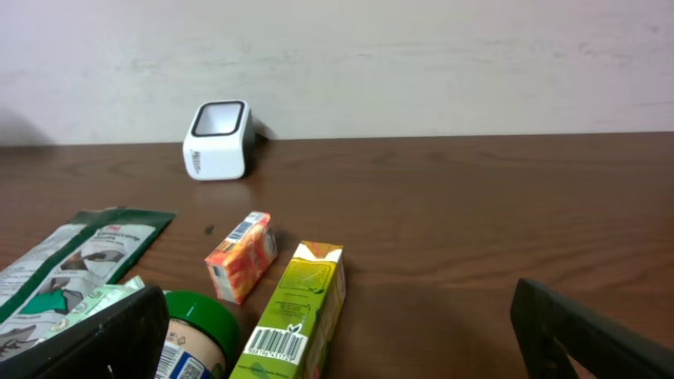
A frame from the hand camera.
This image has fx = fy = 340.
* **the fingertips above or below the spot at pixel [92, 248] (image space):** below
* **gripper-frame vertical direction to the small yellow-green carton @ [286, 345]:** down
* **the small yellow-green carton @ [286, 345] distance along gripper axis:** 0.075 m
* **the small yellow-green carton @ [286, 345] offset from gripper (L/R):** left: 0.028 m
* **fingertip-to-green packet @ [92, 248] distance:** 0.374 m
